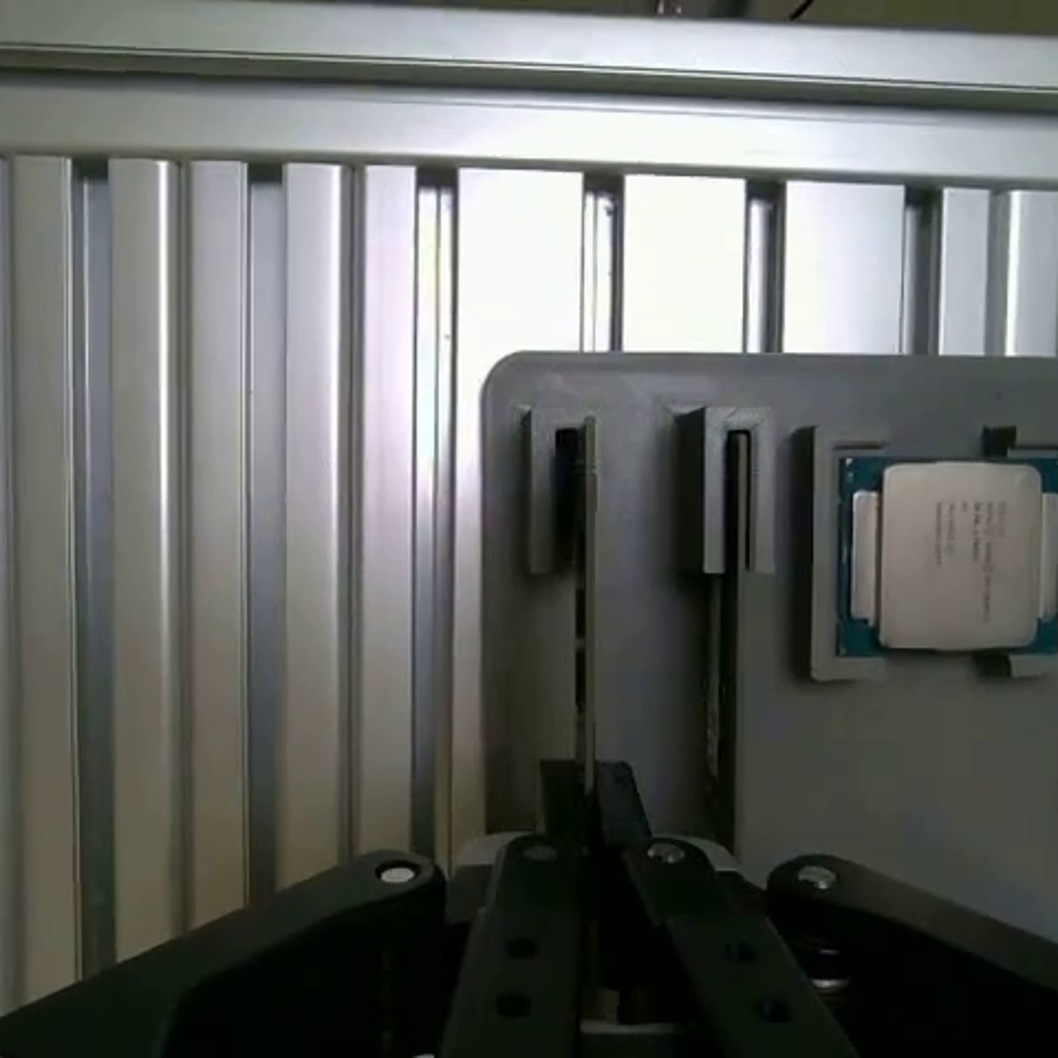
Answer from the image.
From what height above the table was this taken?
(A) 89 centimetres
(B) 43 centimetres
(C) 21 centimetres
C
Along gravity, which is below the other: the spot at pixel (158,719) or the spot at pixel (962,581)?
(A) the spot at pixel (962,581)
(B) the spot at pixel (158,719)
B
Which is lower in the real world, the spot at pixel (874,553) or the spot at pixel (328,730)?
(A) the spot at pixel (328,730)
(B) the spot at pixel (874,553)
A
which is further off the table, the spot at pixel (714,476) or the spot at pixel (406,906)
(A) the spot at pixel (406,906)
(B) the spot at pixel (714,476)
A
